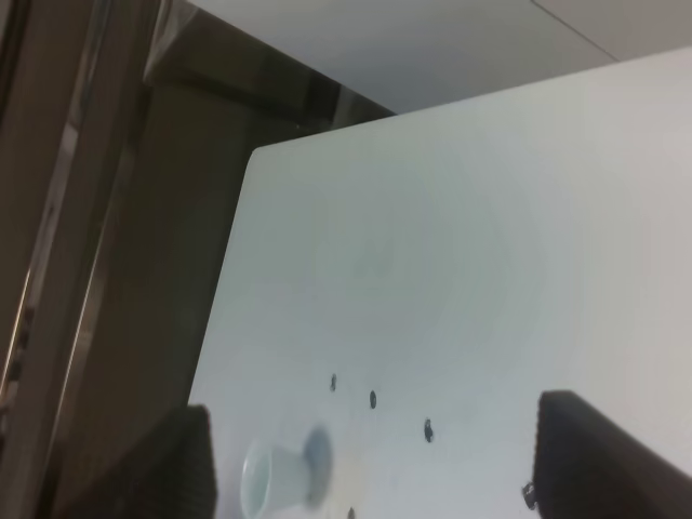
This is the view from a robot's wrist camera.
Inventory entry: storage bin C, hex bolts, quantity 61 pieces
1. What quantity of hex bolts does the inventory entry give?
The entry gives a quantity of 61 pieces.
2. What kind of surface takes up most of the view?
It is a plain, smooth white surface with a rounded corner, like a tabletop or panel.
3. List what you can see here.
White surface, pale cup-like object, small dark spots, two dark gripper fingers
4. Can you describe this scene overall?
A smooth white surface with a rounded corner fills much of the view, with a dark area and long edges or rails to its left. A small pale cup-like object is near the bottom left, and a few small dark marks or bits run across the lower part of the surface. Two dark, blurry gripper fingers come in from the bottom corners.
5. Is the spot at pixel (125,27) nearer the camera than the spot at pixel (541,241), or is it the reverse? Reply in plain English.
The closer one is the spot at pixel (541,241).
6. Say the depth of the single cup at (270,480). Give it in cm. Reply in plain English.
Roughly 43.0 cm from the viewpoint.
